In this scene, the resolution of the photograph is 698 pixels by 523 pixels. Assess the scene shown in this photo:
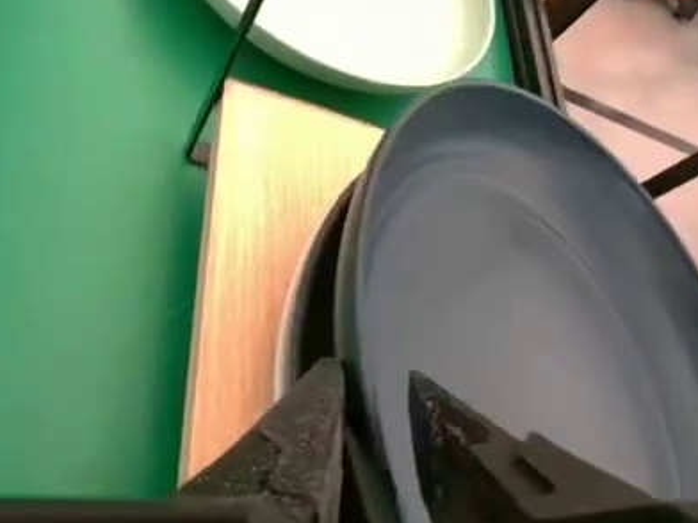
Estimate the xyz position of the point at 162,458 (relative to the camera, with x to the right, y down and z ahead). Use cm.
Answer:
(-5.8, 6.1, 17.2)

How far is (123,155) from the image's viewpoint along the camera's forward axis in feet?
0.675

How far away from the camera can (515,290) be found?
0.197 m

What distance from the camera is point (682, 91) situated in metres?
2.258

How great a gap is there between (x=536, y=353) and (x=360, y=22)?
0.189 meters

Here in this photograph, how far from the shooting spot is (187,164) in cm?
21.8

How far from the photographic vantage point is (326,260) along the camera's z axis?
0.139 m

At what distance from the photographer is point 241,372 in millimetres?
154

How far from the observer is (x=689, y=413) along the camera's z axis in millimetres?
215

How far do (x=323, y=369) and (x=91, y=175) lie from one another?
0.141 m

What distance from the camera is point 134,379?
17.7 centimetres

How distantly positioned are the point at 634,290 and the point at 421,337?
108 mm

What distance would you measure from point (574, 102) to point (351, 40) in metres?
1.779

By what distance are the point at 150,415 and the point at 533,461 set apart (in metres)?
0.140

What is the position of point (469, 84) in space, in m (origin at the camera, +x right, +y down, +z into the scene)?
(0.038, -0.056, 0.185)

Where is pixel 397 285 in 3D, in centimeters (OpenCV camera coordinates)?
(1.3, 0.7, 16.2)

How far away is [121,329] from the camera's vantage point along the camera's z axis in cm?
18.1

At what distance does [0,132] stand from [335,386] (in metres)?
0.163

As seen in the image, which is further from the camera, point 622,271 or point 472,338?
point 622,271

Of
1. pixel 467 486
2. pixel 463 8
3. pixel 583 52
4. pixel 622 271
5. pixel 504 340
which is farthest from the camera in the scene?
pixel 583 52

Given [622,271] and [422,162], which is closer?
[422,162]

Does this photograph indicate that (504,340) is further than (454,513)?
Yes

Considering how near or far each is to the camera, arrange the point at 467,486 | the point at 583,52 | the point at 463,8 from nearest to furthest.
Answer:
1. the point at 467,486
2. the point at 463,8
3. the point at 583,52
